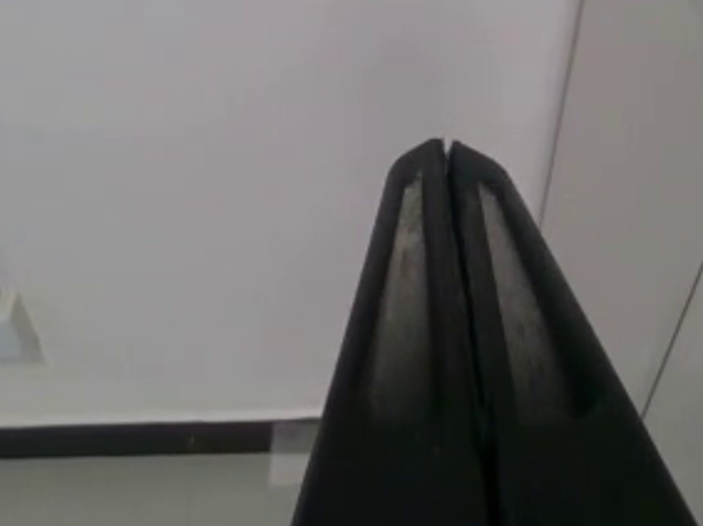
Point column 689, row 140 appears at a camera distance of 0.40 metres.
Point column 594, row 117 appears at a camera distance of 0.56 metres.
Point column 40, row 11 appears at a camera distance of 0.58 metres.
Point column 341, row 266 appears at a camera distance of 0.77 metres.
